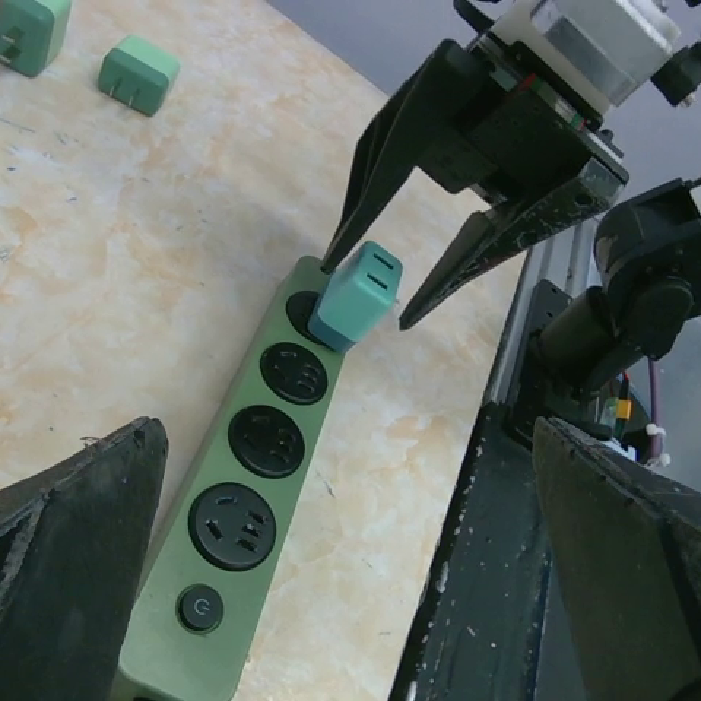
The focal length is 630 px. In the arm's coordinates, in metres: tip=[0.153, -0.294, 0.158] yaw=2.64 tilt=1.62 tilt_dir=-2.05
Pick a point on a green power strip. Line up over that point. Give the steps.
Green power strip: pixel (205, 590)
Where the gripper would land: (200, 604)
Offset right in the picture ≈ 0.001 m
Offset up in the picture ≈ 0.005 m
Picture right, in the arm's axes = (cos(yaw), sin(yaw)) = (cos(2.64), sin(2.64)) = (-0.877, 0.481)
Picture up, in the arm's axes = (-sin(yaw), cos(yaw)) = (-0.481, -0.877)
Move = offset right × picture right + offset up × picture up = 0.001 × (-0.877, 0.481) + 0.005 × (-0.481, -0.877) = (-0.003, -0.004) m
Target = tip + move = (0.153, -0.294) + (-0.003, -0.004) = (0.150, -0.298) m
Distance to move = √((-0.003)² + (-0.004)²) = 0.005 m
Lined up to begin with (within 0.02 m)? 0.005 < 0.02, so yes
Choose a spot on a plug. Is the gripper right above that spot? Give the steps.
Plug: pixel (140, 69)
Where the gripper would land: (200, 604)
Offset right in the picture ≈ -0.099 m
Offset up in the picture ≈ 0.324 m
Picture right, in the arm's axes = (cos(yaw), sin(yaw)) = (cos(2.64), sin(2.64)) = (-0.877, 0.481)
Picture up, in the arm's axes = (-sin(yaw), cos(yaw)) = (-0.481, -0.877)
Move = offset right × picture right + offset up × picture up = -0.099 × (-0.877, 0.481) + 0.324 × (-0.481, -0.877) = (-0.069, -0.332) m
Target = tip + move = (0.153, -0.294) + (-0.069, -0.332) = (0.084, -0.626) m
Distance to move = √((-0.069)² + (-0.332)²) = 0.339 m
Lined up (within 0.02 m)? 0.339 ≥ 0.02, so no
